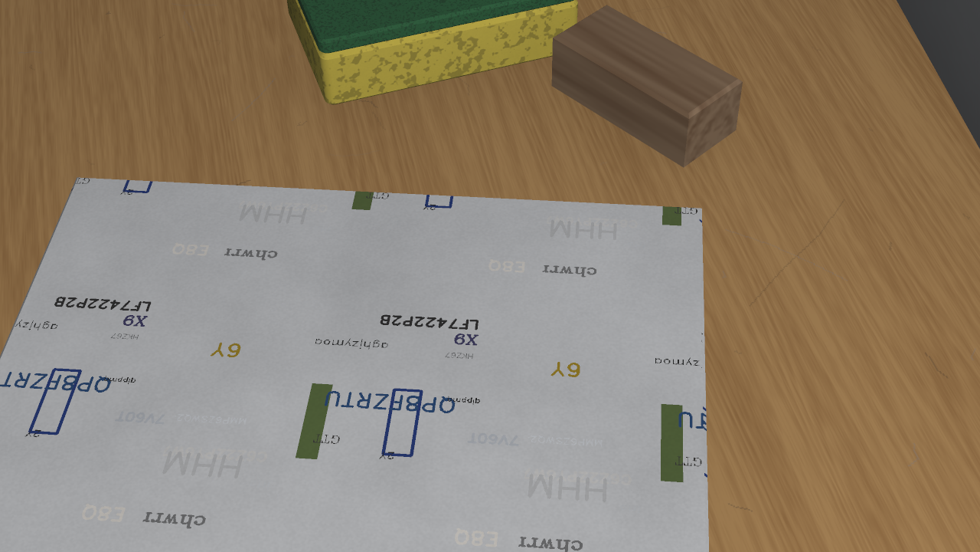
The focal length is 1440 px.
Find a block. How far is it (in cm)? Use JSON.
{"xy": [646, 84], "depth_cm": 48.6}
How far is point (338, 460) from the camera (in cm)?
32.5
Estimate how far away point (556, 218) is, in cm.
38.0
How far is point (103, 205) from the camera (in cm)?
38.5
